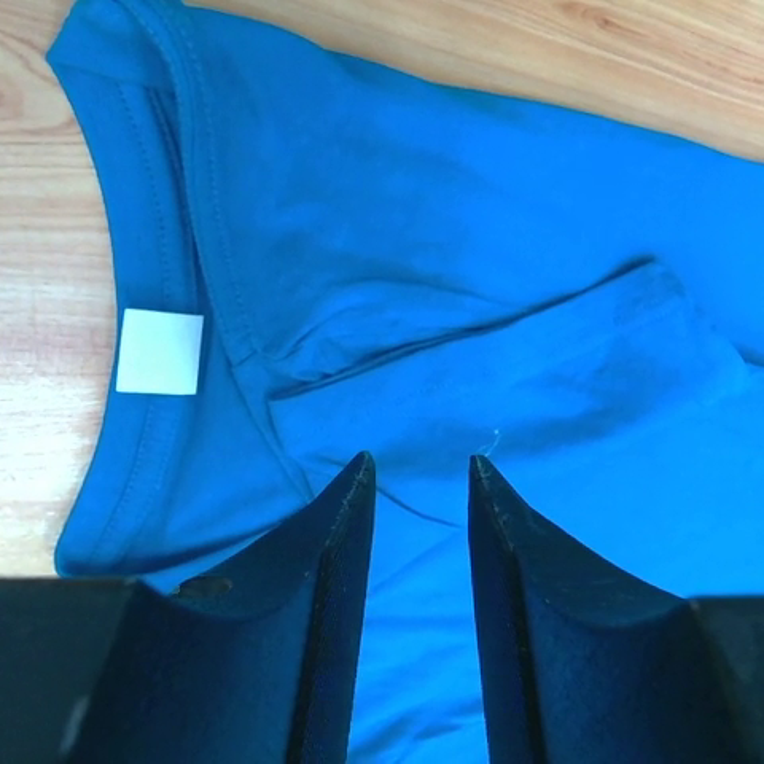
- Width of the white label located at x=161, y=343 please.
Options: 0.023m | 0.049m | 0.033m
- 0.023m
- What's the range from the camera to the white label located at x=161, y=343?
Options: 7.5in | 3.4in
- 7.5in
